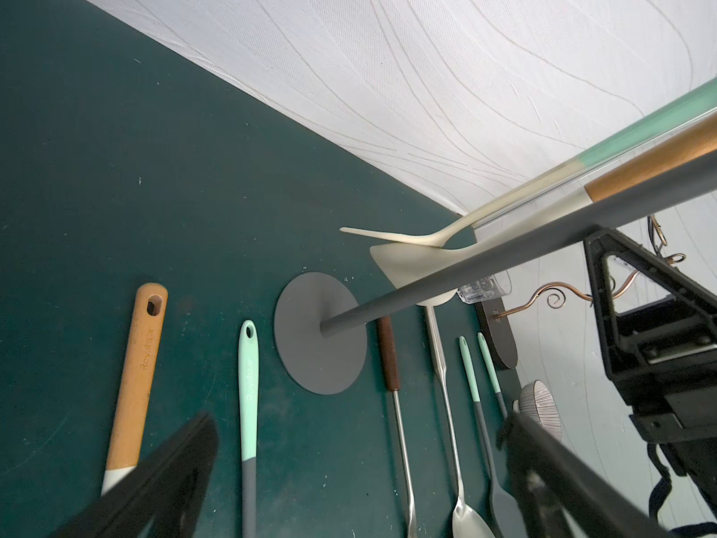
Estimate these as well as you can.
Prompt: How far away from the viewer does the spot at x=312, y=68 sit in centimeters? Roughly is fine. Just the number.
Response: 42

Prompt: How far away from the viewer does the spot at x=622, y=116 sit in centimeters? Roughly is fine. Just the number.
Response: 58

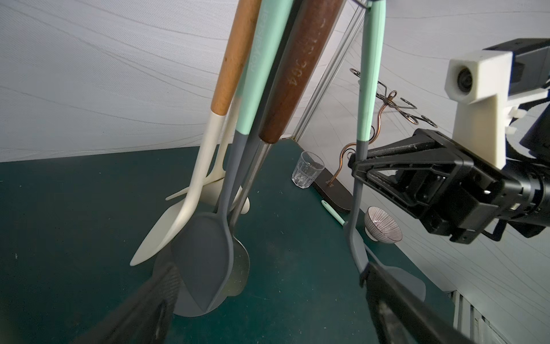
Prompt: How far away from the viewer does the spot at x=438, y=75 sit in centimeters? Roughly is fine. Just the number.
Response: 52

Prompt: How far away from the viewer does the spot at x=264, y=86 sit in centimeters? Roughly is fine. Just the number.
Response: 12

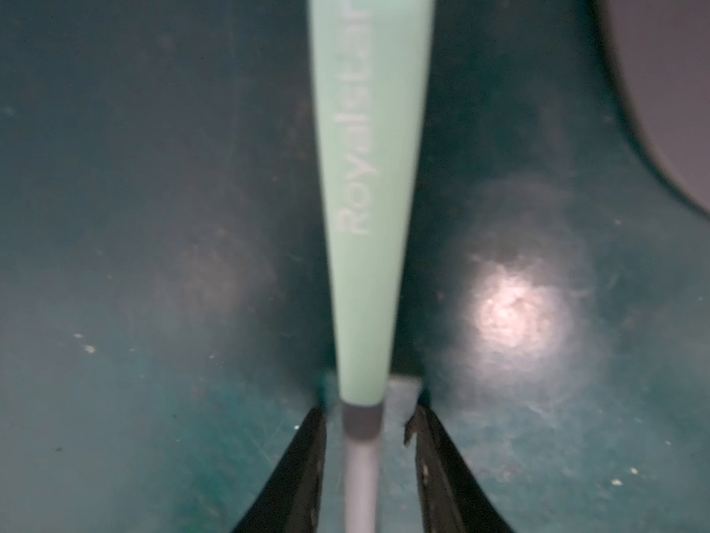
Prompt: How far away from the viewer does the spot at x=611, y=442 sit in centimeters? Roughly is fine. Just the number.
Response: 9

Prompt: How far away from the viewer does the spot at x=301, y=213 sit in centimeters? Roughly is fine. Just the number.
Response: 7

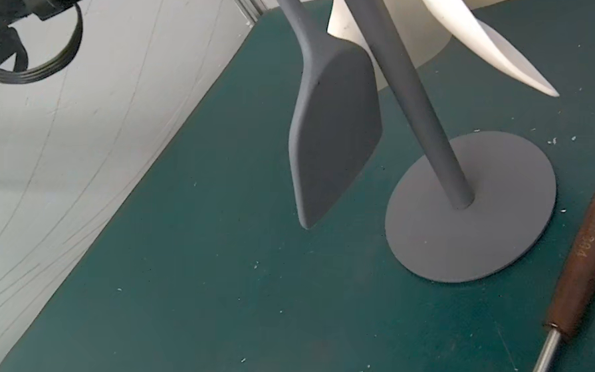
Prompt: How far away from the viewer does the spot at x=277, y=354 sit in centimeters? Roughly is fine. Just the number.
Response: 38

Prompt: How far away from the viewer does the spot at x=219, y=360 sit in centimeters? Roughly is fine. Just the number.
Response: 41

